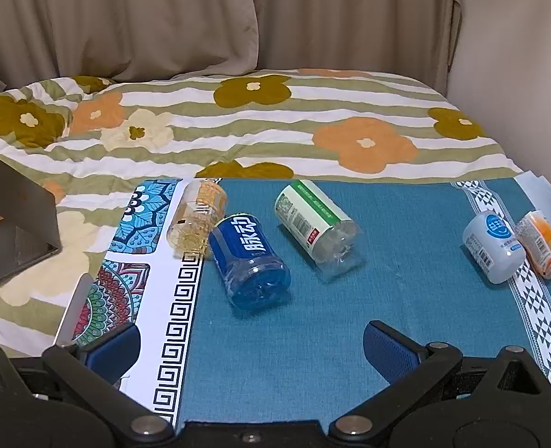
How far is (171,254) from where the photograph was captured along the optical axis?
1.347 feet

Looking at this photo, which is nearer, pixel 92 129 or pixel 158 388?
pixel 158 388

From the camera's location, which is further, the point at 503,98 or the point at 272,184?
the point at 503,98

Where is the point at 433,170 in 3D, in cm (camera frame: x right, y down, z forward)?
(41.5, -14.3, 83.6)

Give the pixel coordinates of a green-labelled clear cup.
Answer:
(316, 221)

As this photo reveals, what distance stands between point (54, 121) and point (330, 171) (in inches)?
40.01

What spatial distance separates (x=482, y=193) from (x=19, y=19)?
1778mm

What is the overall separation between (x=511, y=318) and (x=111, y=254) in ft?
1.654

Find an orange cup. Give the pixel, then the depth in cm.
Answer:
(546, 244), 35.7 cm

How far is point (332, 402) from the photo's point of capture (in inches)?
11.16

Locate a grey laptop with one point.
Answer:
[18, 226]

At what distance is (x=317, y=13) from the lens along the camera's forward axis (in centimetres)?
126.3

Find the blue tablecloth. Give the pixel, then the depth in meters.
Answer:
(398,259), 0.405 meters

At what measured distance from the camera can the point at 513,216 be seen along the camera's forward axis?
463 millimetres

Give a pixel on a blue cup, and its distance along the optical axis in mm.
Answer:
(246, 262), 326 mm

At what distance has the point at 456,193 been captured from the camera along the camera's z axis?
0.499 metres

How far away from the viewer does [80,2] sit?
42.33 inches

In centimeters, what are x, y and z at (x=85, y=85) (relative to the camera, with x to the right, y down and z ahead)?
(-82.6, -62.9, 128.5)

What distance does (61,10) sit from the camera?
1.063 meters

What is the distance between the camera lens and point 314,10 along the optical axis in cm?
125.1

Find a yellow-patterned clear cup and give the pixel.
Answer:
(200, 219)

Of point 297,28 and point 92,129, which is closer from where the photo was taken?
point 92,129

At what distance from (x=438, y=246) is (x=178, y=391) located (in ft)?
1.167
